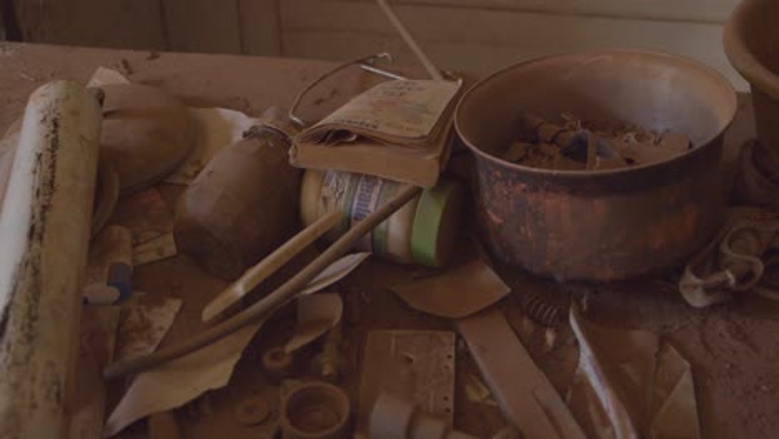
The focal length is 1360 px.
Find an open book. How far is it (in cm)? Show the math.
Location: (385, 133)
Edge pixels: (290, 155), (451, 117)
Span in pixels = √((451 - 290)² + (155 - 117)²) = 165 px
Actual span ≈ 14.1 cm
Depth = focal length · actual span / span in pixels = 1360 · 14.1 / 165 = 116.2 cm
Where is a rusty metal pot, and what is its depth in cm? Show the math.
Location: (598, 198)
Edge pixels: (478, 185), (721, 142)
Span in pixels = √((721 - 478)² + (185 - 142)²) = 247 px
Actual span ≈ 20.2 cm
Depth = focal length · actual span / span in pixels = 1360 · 20.2 / 247 = 111.2 cm
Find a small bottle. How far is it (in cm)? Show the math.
Location: (400, 228)
Edge pixels: (302, 192), (455, 233)
Span in pixels = √((455 - 302)² + (233 - 192)²) = 158 px
Actual span ≈ 13.4 cm
Depth = focal length · actual span / span in pixels = 1360 · 13.4 / 158 = 115.3 cm
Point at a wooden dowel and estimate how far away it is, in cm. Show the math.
Location: (270, 300)
Edge pixels: (107, 376), (420, 190)
Span in pixels = √((420 - 107)² + (376 - 190)²) = 364 px
Actual span ≈ 29.3 cm
Depth = focal length · actual span / span in pixels = 1360 · 29.3 / 364 = 109.5 cm
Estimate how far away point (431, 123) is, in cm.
114.7
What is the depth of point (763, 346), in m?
1.088
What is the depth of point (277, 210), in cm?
117.7
